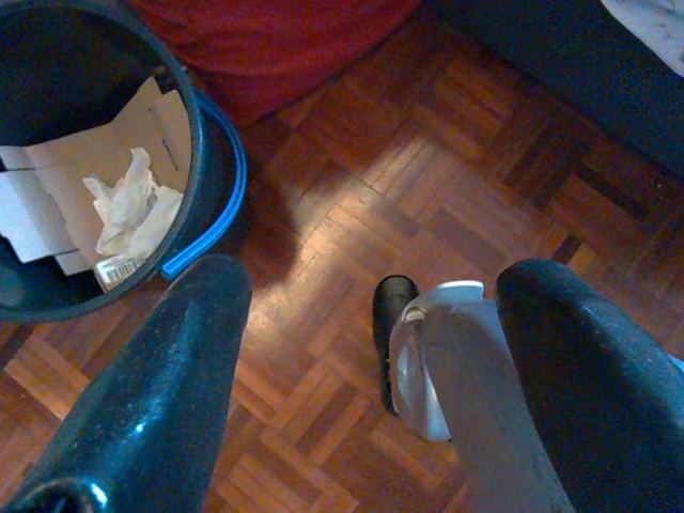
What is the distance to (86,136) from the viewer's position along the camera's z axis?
1.635 feet

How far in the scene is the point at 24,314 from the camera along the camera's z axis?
37.2 centimetres

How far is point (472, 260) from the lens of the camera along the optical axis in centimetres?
61.7

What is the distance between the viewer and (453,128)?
2.074 feet

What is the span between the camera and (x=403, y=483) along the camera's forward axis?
0.600m

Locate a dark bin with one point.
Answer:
[208,160]

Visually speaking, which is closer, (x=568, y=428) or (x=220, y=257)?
(x=568, y=428)

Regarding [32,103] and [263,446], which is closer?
[32,103]

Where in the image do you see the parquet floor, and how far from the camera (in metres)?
(428, 172), 0.629 metres

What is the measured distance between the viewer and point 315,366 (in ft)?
2.023

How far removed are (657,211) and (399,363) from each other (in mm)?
532

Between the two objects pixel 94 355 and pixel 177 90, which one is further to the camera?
pixel 94 355

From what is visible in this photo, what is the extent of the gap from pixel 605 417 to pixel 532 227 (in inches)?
23.99

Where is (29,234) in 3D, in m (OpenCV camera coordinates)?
(-0.332, -0.027, 0.448)

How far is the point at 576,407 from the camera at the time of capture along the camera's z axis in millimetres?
70

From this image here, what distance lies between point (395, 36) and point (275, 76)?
224mm

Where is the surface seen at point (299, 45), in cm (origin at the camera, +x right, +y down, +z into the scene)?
(-5.2, -26.3, 51.7)

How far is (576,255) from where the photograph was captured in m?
0.615
